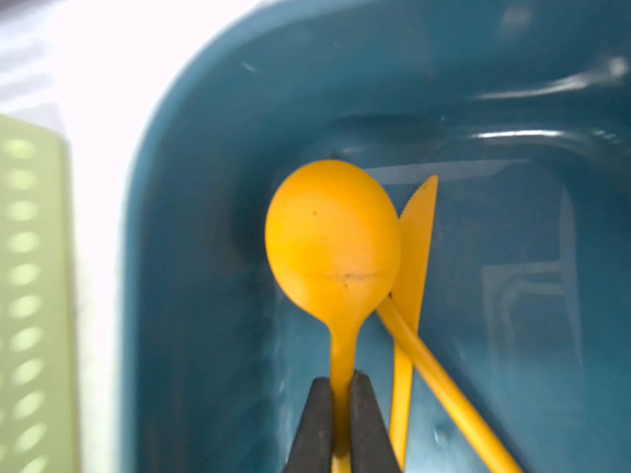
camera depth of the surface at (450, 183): 10.8 centimetres
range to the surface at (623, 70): 6.6 centimetres
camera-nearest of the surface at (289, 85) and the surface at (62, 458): the surface at (289, 85)
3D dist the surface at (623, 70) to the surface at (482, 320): 8.0 centimetres
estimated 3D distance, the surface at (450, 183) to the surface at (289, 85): 6.8 centimetres
